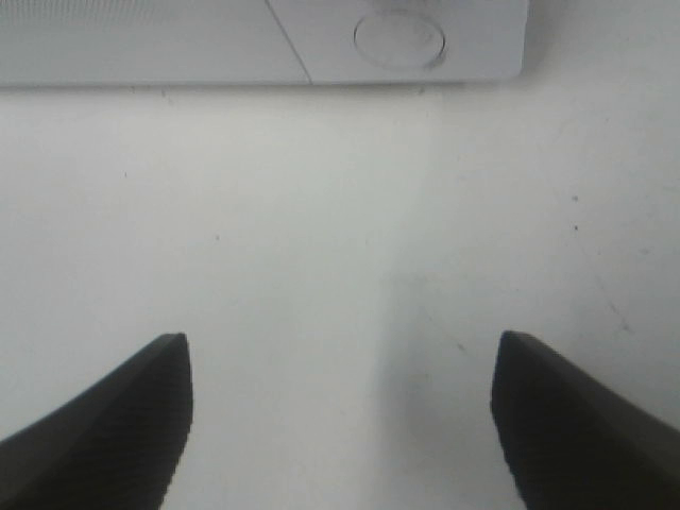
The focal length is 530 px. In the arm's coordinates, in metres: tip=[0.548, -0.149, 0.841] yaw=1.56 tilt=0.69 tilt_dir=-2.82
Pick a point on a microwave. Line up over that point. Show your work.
Microwave: pixel (55, 41)
Going straight down, the gripper lands at: (398, 378)
Offset right in the picture: about -0.150 m
Offset up in the picture: about 0.150 m
Picture right, in the arm's axes = (cos(yaw), sin(yaw)) = (cos(1.56), sin(1.56)) = (0.011, 1.000)
Picture up, in the arm's axes = (-sin(yaw), cos(yaw)) = (-1.000, 0.011)
Move = offset right * picture right + offset up * picture up = -0.150 * (0.011, 1.000) + 0.150 * (-1.000, 0.011) = (-0.152, -0.148) m
New position = tip + move = (0.548, -0.149) + (-0.152, -0.148) = (0.396, -0.297) m
Distance to move = sqrt((-0.152)^2 + (-0.148)^2) = 0.212 m
Already lined up (within 0.02 m)? 0.212 >= 0.02, so no
